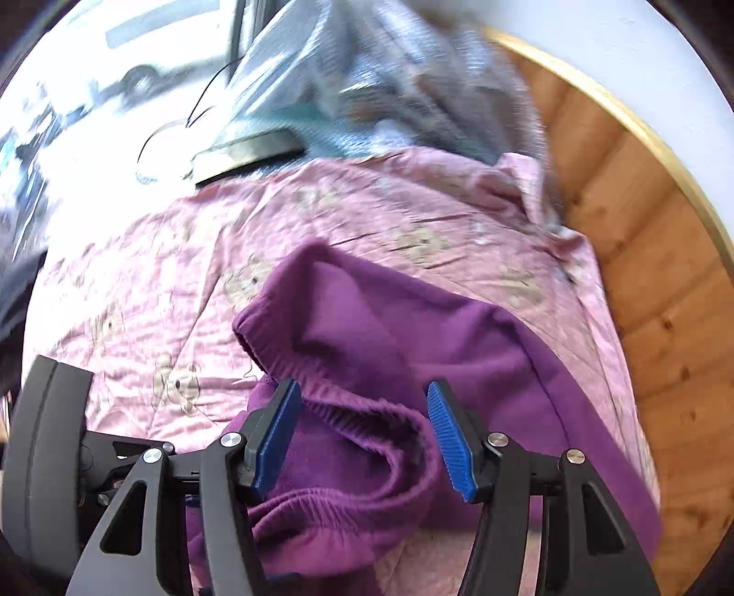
Which one is farther, camera-wise: the point at (x=131, y=354) or the point at (x=241, y=446)? Answer: The point at (x=131, y=354).
Estimate the distance from the camera to the point at (x=246, y=318). (in millimeters) Answer: Around 177 millimeters.
The point at (x=598, y=327) — depth? (in millimeters) Answer: Around 259 millimeters.
